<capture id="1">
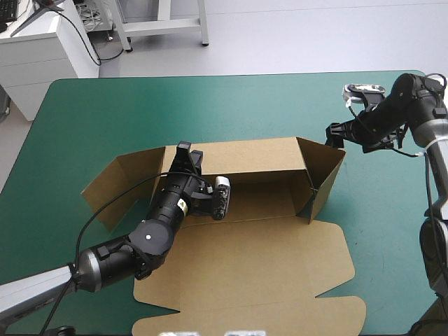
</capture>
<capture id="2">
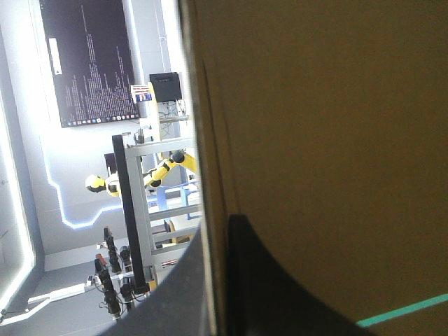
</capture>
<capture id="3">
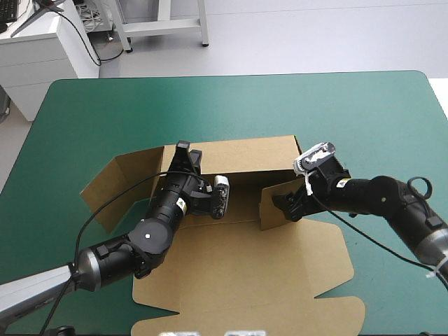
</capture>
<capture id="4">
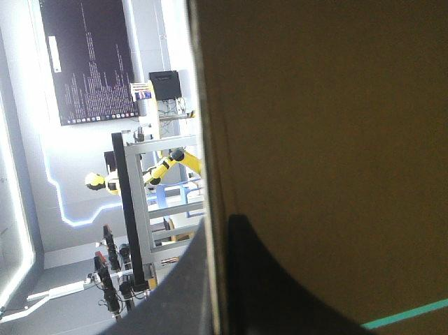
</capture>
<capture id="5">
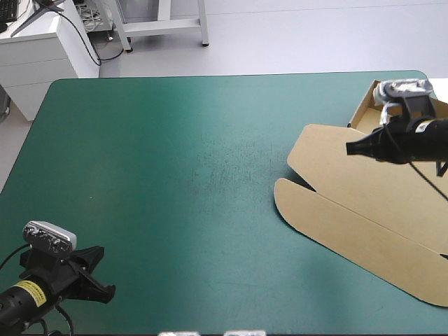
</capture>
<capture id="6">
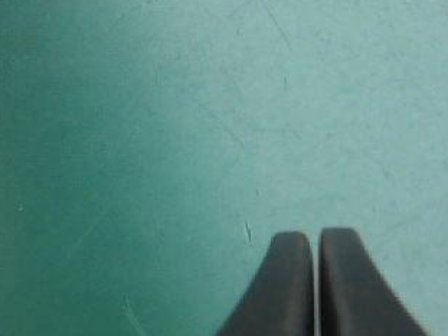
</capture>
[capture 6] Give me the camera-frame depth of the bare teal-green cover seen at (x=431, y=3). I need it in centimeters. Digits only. 33
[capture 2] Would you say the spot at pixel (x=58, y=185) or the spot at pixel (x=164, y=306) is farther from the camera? spot at pixel (x=58, y=185)
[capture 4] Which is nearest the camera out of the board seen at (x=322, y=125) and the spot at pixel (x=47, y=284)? board seen at (x=322, y=125)
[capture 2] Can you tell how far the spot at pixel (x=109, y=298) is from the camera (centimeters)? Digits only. 160
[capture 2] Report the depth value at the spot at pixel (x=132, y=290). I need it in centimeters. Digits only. 161
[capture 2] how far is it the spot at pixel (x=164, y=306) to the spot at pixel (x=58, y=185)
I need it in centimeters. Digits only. 483
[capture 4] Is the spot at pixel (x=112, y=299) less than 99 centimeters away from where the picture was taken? no
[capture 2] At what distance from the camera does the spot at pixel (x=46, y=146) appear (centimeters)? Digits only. 436
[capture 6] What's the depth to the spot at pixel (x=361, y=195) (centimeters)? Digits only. 30
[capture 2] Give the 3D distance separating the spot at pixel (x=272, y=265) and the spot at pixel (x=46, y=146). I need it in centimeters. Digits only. 480
